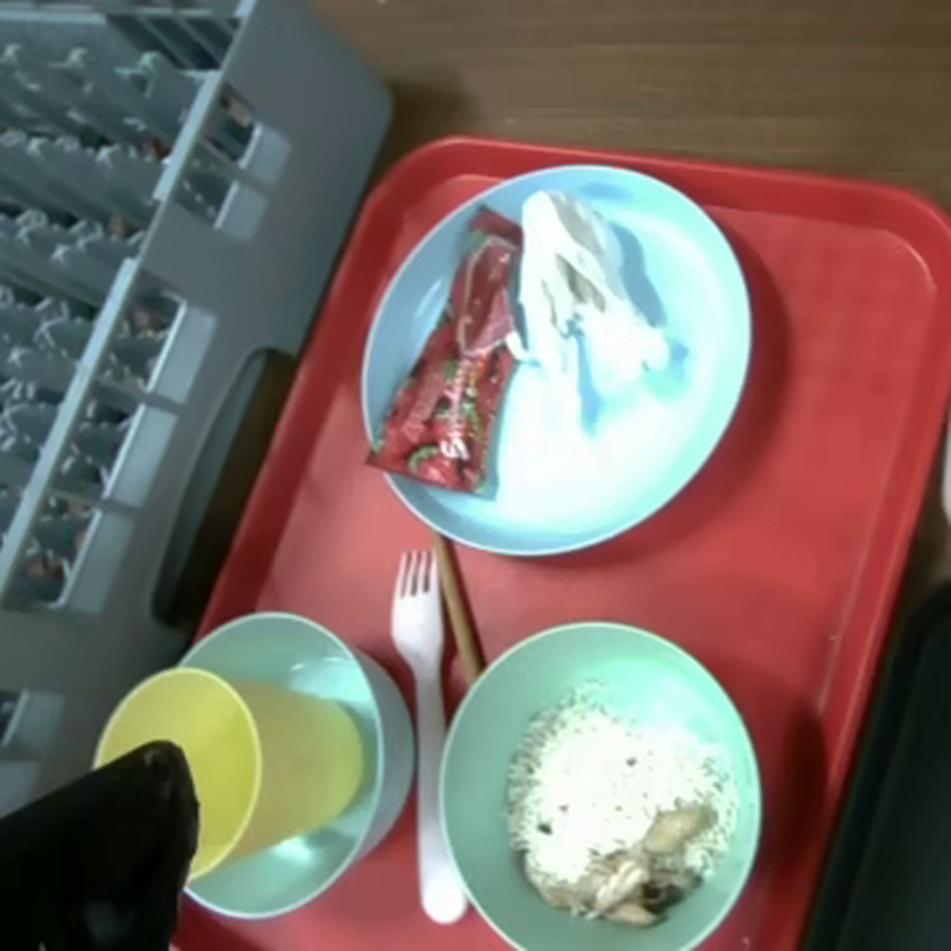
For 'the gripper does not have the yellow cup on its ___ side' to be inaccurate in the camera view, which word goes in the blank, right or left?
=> Left
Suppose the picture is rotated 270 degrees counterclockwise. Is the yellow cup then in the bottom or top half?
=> Top
